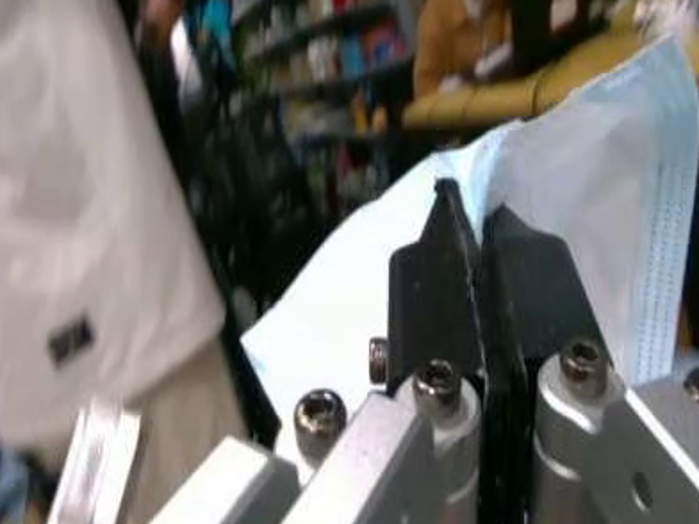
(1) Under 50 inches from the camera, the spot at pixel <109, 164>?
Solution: Yep
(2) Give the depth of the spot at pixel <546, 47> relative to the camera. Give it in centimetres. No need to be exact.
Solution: 146 centimetres
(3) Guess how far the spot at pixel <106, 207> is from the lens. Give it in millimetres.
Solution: 674 millimetres
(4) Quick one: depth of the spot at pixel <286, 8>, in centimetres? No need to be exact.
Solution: 336 centimetres
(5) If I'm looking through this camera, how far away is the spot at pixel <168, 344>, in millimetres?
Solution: 690 millimetres
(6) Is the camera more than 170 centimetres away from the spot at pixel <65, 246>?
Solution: Nope
